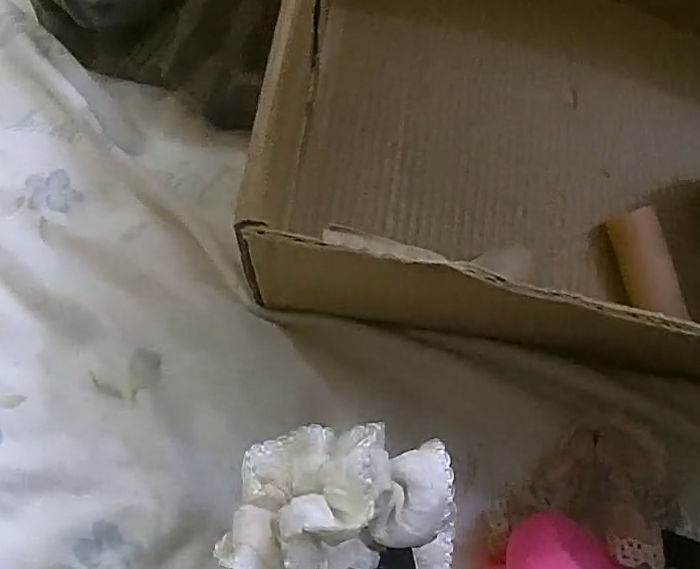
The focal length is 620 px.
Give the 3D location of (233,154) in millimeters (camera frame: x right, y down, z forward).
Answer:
(-43, -49, 226)

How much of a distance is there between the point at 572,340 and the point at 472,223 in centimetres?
6.9

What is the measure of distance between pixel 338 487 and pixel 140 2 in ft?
0.675

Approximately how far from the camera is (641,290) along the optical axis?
0.717 ft

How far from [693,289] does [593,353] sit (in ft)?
0.262

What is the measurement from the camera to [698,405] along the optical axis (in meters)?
0.200

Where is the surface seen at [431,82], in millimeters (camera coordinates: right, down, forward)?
(31, -80, 235)

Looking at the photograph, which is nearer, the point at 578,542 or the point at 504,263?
the point at 578,542

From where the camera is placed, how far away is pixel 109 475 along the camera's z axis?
169mm

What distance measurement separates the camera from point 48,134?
0.710 ft

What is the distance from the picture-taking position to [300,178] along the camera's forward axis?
21.9cm

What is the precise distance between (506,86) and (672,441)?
0.495 feet

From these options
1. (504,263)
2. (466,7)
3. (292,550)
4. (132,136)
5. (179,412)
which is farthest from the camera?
(466,7)

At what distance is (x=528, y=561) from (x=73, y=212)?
7.23 inches

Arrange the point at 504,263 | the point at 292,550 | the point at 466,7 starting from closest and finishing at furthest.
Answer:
the point at 292,550 → the point at 504,263 → the point at 466,7

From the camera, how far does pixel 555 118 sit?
0.780ft

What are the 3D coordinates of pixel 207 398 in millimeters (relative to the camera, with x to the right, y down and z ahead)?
(-43, 34, 182)

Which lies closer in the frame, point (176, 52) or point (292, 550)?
point (292, 550)

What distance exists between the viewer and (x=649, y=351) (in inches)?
6.12

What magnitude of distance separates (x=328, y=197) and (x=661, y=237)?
12.9 centimetres

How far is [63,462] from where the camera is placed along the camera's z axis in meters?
0.168

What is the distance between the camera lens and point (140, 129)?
0.743 ft

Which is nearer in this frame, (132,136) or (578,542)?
(578,542)
